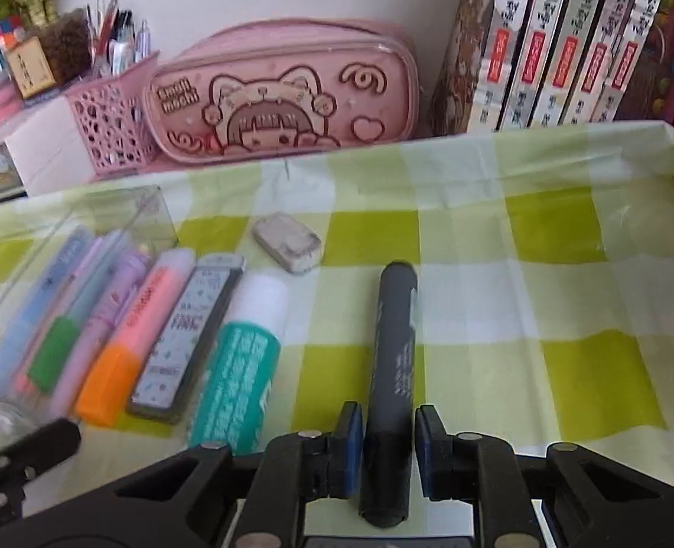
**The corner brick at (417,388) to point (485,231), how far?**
Not in view

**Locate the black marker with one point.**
(392,362)

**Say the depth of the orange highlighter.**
19.3 centimeters

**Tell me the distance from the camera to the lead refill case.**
21.0 centimeters

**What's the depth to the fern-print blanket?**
No fern-print blanket visible

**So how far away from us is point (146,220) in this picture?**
25.4 centimeters

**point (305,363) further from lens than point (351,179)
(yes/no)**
No

